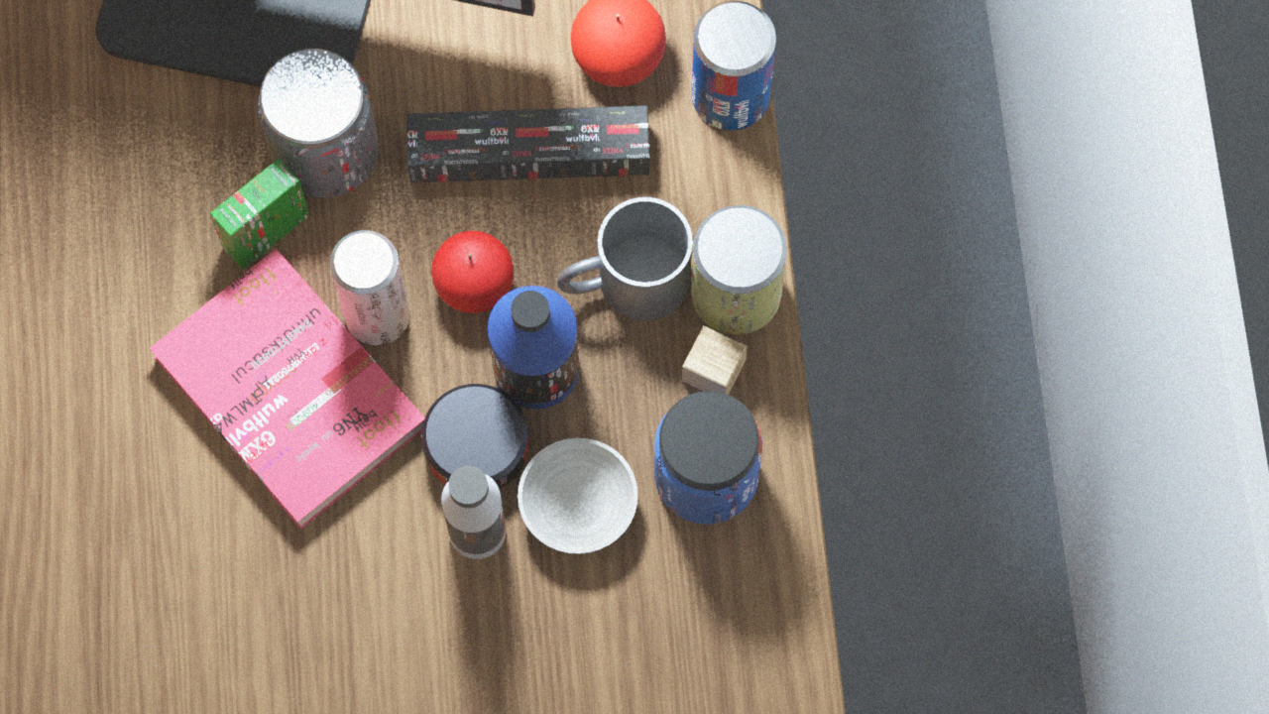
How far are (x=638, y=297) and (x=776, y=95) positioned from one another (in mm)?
918

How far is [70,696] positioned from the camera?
2.39 meters

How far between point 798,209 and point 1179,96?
0.91 meters

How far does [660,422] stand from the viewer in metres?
2.37

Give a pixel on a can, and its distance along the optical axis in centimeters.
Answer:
(476, 433), 242.3 centimeters

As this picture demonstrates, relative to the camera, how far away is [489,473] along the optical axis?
7.916ft

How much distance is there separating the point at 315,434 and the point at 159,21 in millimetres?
396

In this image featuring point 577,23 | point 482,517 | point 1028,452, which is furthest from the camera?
point 1028,452

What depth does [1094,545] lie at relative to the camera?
2.97m

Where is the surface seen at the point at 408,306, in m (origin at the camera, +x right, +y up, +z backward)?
(-0.184, 0.041, -2.479)

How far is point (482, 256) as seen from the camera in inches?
96.17

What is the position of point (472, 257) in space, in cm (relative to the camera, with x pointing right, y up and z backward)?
(-13.0, 8.0, -244.1)

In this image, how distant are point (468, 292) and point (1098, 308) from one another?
0.68 metres

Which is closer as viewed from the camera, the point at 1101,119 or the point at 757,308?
the point at 757,308

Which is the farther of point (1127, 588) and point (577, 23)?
point (1127, 588)

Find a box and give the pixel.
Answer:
(260,213)

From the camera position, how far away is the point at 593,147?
249.6cm

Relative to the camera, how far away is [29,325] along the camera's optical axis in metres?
2.49

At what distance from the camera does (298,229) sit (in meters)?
2.52
